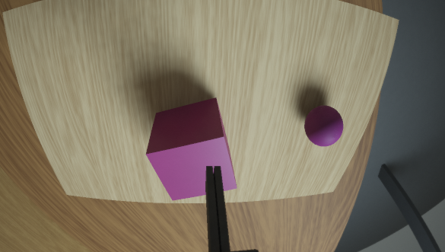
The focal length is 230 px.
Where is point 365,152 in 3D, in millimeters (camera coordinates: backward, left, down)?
(-272, -201, 37)

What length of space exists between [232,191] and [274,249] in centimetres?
23.3

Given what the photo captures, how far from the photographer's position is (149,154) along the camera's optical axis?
0.154 m

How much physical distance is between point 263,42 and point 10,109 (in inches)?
10.99

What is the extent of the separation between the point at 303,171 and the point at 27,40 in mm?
340

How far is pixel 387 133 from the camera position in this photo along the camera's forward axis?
1611mm

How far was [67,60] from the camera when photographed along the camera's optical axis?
0.521 feet

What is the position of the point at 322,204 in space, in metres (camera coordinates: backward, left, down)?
(-0.329, -0.165, 0.127)

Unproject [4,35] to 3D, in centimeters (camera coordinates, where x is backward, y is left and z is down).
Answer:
(-13.0, 20.6, -8.6)

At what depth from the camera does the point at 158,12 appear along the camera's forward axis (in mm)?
151

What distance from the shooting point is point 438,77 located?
1.357 meters

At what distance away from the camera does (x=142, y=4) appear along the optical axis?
0.476 feet

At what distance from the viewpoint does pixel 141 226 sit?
311 millimetres

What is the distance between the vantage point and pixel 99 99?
185mm

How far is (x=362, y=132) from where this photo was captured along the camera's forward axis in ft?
0.817

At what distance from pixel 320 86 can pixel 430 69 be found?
2044mm
